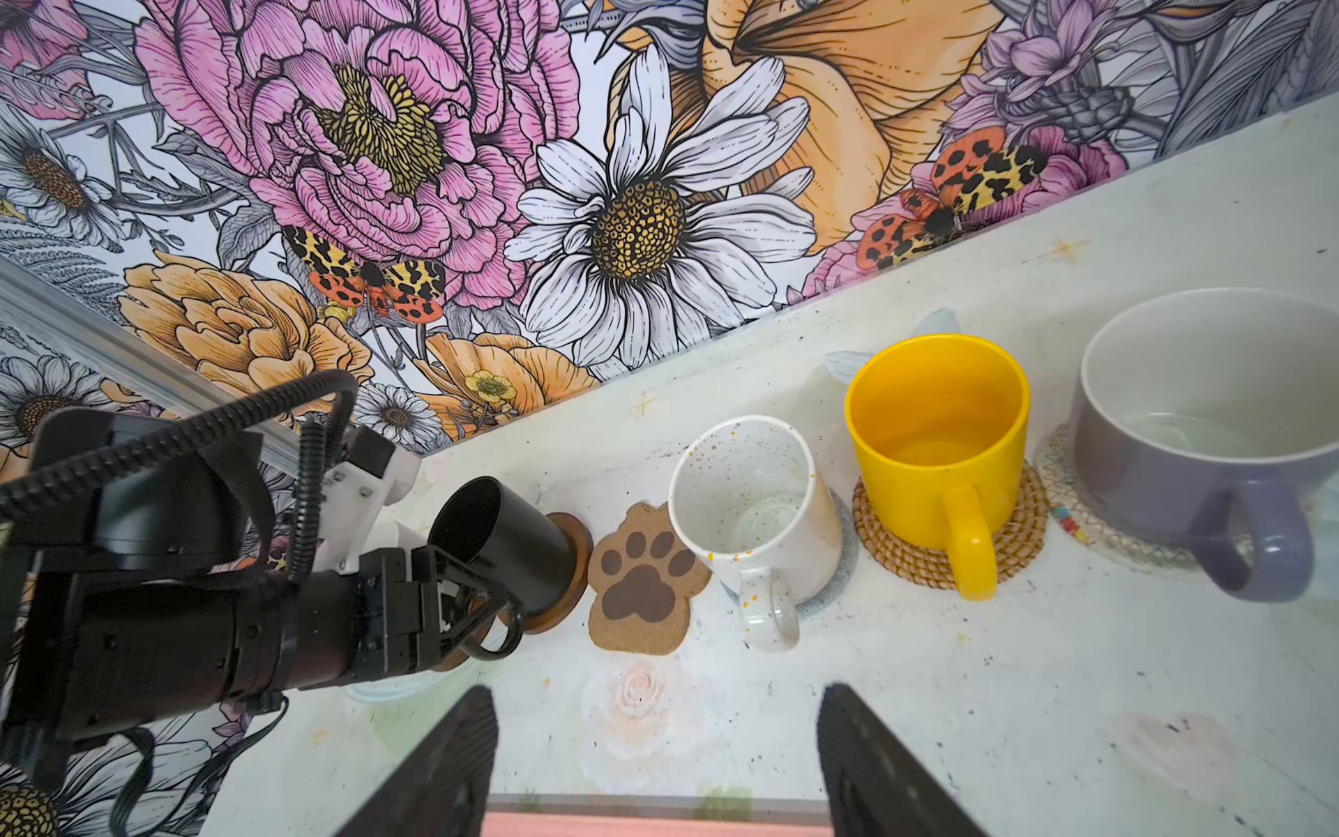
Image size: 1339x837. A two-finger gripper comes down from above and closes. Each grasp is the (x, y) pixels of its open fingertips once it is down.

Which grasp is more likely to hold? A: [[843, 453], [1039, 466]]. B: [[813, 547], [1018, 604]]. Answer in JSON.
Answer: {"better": "A", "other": "slips"}

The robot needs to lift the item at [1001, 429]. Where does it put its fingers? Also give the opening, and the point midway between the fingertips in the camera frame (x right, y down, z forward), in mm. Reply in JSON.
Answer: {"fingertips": [[843, 442], [1032, 478]], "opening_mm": 90, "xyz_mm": [145, 8, 251]}

